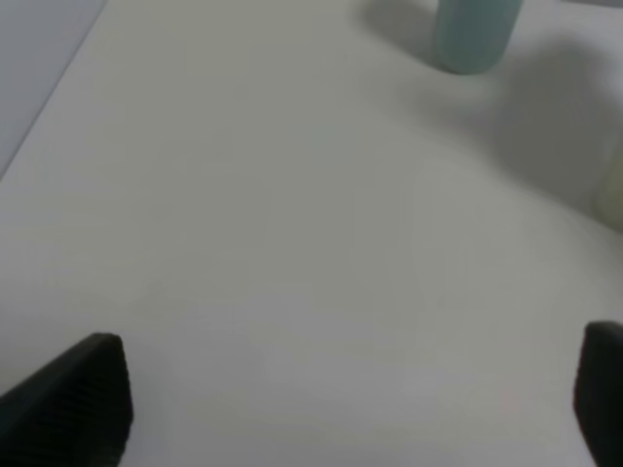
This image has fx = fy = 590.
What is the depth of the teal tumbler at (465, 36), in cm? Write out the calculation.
Real size ~ 5.5 cm
Edge pixels: (434, 36), (509, 36)
Apparent size = 509 - 434 = 75 px
Distance from the camera = focal length * real size / apparent size = 590 * 5.5 / 75 = 43.3 cm
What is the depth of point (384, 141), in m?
0.427
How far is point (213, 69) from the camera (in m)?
0.478
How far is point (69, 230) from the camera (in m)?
0.372
